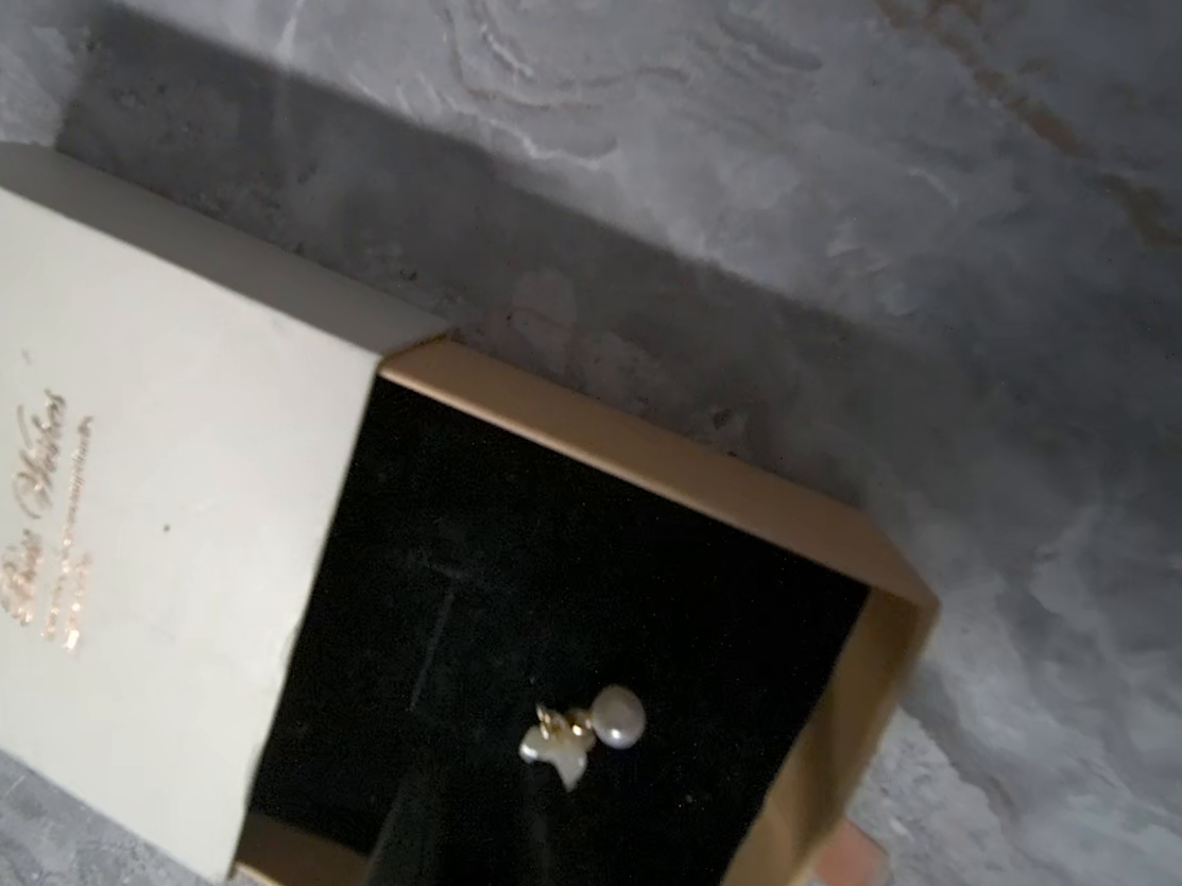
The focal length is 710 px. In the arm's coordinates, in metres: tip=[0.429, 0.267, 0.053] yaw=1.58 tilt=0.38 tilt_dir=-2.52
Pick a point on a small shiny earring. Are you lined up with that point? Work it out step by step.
Small shiny earring: at (558, 744)
Where the gripper would land: (527, 698)
Gap right in the picture: about 0.006 m
Gap up in the picture: about -0.004 m
Picture right, in the arm's axes = (cos(yaw), sin(yaw)) = (cos(1.58), sin(1.58)) = (-0.009, 1.000)
Picture up, in the arm's axes = (-sin(yaw), cos(yaw)) = (-1.000, -0.009)
Move = gap right * picture right + gap up * picture up = 0.006 * (-0.009, 1.000) + (-0.004) * (-1.000, -0.009) = (0.004, 0.006) m
New position = tip + move = (0.429, 0.267) + (0.004, 0.006) = (0.433, 0.273) m
Length of the move = sqrt(0.004^2 + 0.006^2) = 0.007 m
Lined up (within 0.02 m)? 0.007 < 0.02, so yes
